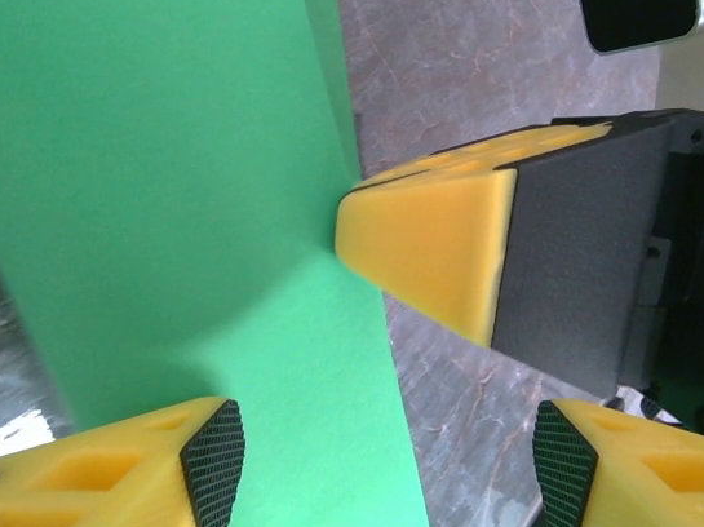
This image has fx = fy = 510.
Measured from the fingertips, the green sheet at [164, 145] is 7.9 centimeters away.
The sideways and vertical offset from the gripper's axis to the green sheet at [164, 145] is 5.2 centimeters to the left and 3.9 centimeters up.
